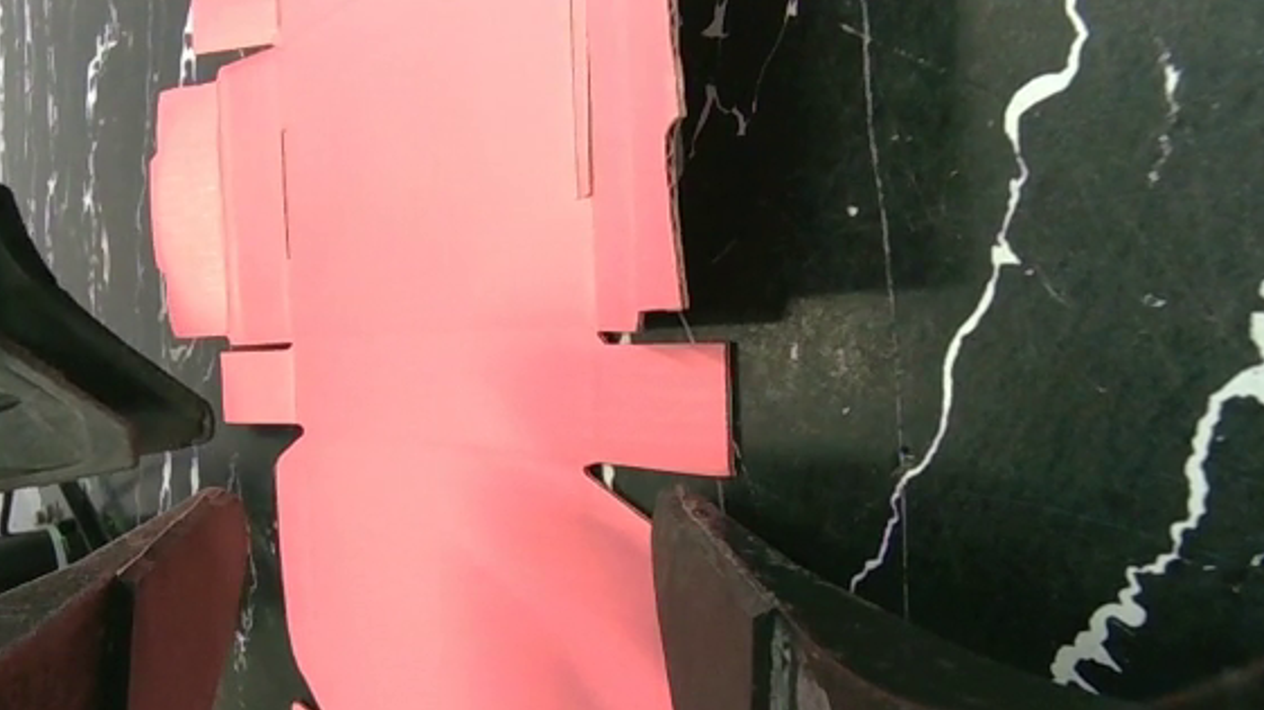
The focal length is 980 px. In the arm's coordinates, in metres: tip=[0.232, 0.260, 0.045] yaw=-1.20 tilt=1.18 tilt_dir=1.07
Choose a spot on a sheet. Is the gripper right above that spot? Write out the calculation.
Sheet: at (438, 251)
Spot straight below the gripper: (599, 489)
Offset right in the image ≈ -0.049 m
Offset up in the image ≈ 0.043 m
Image right, in the arm's axes = (cos(yaw), sin(yaw)) = (cos(-1.20), sin(-1.20)) = (0.362, -0.932)
Image up, in the arm's axes = (-sin(yaw), cos(yaw)) = (0.932, 0.362)
Move = offset right × image right + offset up × image up = -0.049 × (0.362, -0.932) + 0.043 × (0.932, 0.362) = (0.022, 0.061) m
Target = tip + move = (0.232, 0.260) + (0.022, 0.061) = (0.254, 0.321) m
Distance to move = √(0.022² + 0.061²) = 0.065 m
Lined up (within 0.02 m)? 0.065 ≥ 0.02, so no
